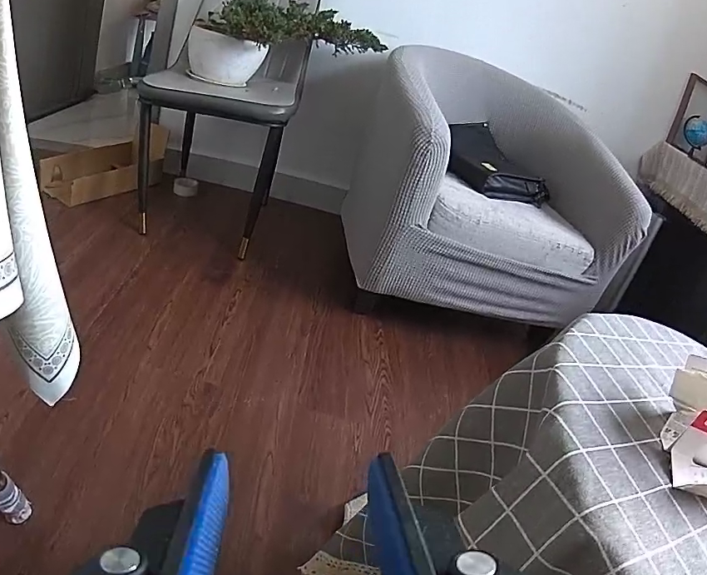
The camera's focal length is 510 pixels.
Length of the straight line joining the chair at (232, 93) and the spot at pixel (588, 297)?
Roughly 1.063 m in a straight line.
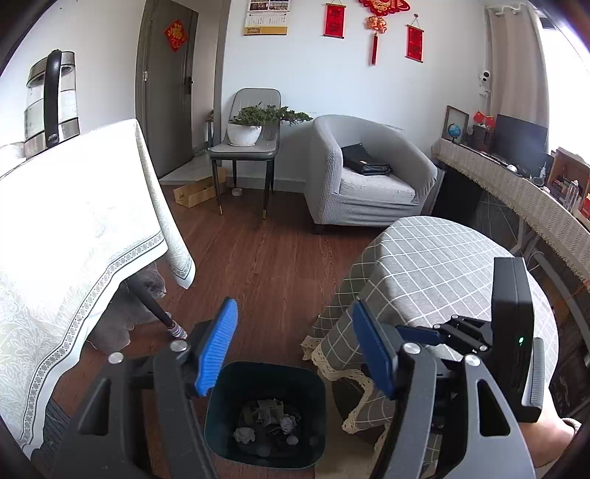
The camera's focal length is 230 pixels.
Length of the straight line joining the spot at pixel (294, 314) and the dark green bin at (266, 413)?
Roughly 0.412 m in a straight line.
